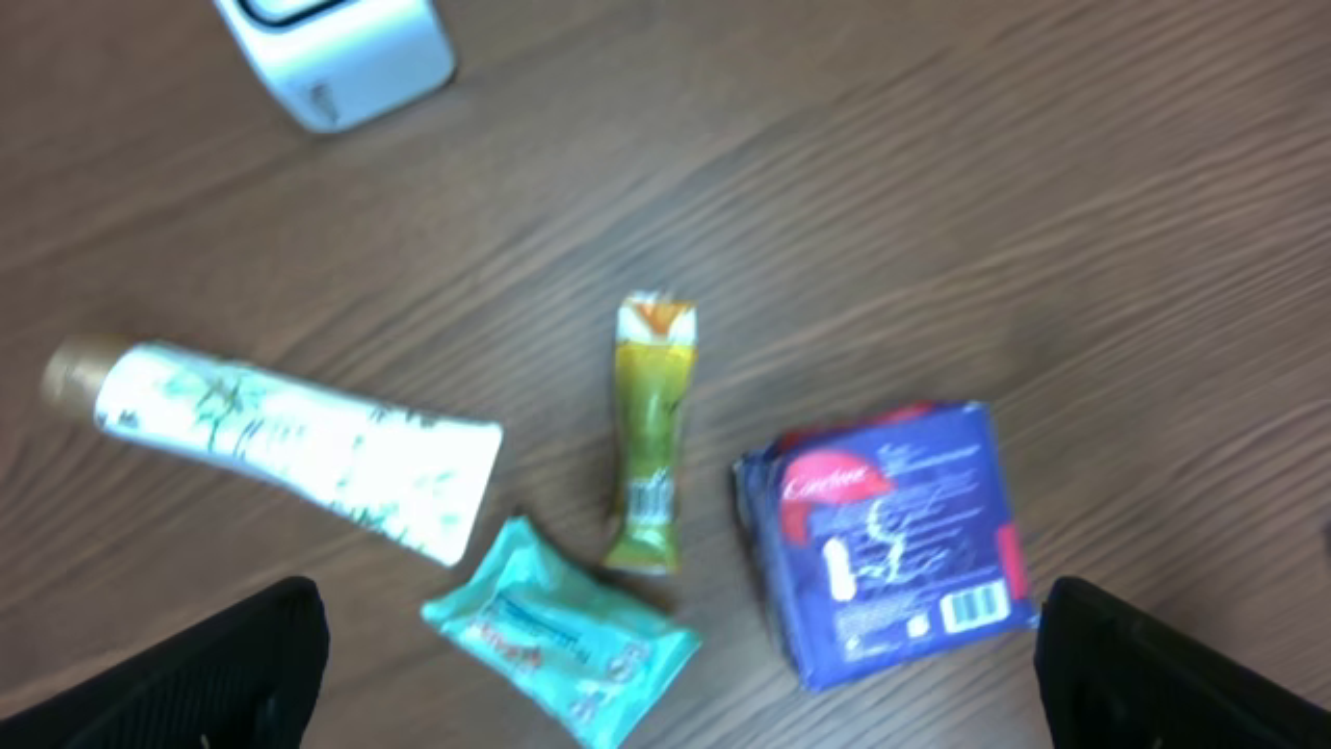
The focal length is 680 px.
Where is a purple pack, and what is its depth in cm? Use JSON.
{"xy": [876, 517], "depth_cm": 32.8}
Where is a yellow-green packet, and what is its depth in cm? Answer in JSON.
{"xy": [658, 321], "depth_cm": 32.7}
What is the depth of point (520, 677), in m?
0.35
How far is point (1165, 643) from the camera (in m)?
0.07
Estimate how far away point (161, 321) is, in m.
0.37
